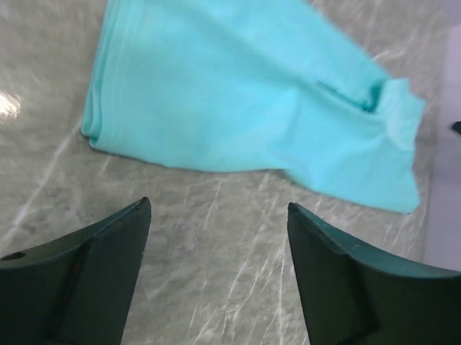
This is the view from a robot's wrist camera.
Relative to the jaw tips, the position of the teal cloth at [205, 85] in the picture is higher.
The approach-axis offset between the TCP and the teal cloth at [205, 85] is 13.7 cm.
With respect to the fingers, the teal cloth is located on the left.
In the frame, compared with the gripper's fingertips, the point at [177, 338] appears lower.
